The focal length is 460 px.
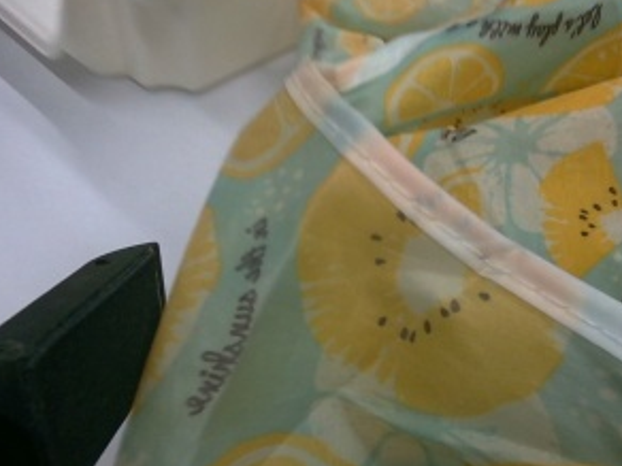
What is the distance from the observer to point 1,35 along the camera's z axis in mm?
212

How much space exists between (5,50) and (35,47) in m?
0.011

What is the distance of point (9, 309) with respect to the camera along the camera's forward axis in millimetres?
147

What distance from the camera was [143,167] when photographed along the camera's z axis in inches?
7.33

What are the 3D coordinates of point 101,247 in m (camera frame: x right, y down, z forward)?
(-0.071, 0.005, 0.163)

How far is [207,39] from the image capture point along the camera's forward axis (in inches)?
7.84

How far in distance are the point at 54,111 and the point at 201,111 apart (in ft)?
0.187

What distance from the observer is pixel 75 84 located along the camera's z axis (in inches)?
8.04

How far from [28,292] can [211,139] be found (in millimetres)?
89

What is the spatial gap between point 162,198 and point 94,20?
7.4cm

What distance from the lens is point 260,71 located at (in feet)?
0.757

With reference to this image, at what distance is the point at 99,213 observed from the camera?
0.561 feet

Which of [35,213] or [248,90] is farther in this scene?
[248,90]

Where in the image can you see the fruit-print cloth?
(452, 324)

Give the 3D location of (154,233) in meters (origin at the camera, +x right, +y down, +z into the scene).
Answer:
(-0.056, 0.000, 0.170)

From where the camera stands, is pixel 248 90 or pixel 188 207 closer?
pixel 188 207

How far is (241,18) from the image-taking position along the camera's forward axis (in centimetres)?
20.0

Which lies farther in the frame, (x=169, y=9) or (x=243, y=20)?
(x=243, y=20)
